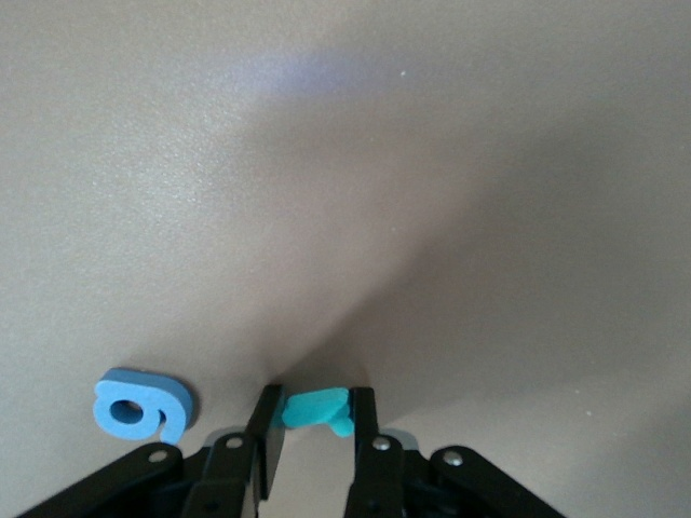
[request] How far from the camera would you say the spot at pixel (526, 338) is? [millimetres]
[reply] 153 millimetres
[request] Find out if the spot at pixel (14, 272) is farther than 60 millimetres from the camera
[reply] yep
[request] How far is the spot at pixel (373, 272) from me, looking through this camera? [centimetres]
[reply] 14.5 centimetres
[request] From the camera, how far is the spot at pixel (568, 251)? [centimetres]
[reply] 14.5 centimetres
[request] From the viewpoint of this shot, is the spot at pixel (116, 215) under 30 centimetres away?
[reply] yep
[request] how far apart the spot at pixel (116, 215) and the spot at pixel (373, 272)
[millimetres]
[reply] 88 millimetres
